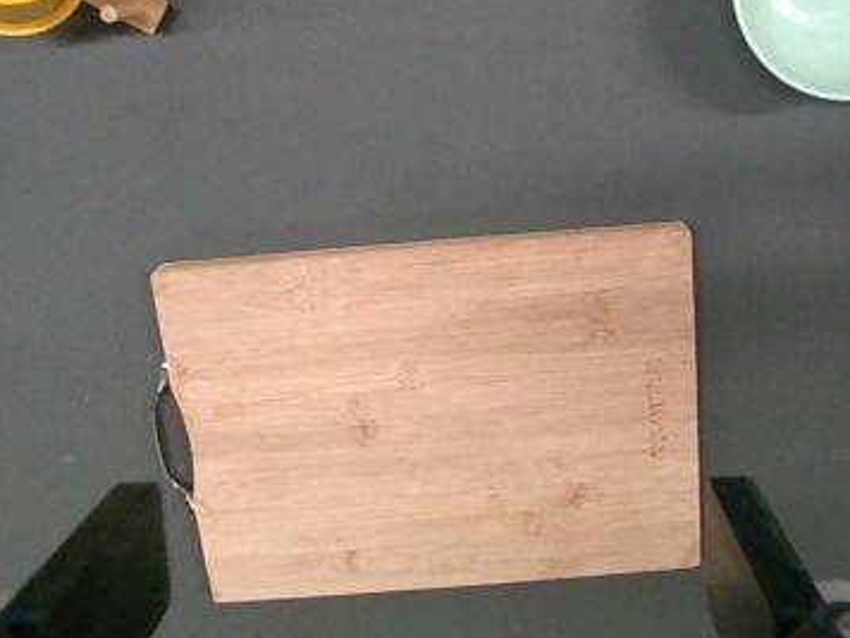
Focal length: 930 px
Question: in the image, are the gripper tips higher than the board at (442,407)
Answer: No

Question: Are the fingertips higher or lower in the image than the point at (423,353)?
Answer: Lower

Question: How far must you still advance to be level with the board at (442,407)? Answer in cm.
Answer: Approx. 41.1cm

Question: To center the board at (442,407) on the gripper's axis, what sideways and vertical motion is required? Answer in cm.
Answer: 2.4cm to the left, 11.2cm down

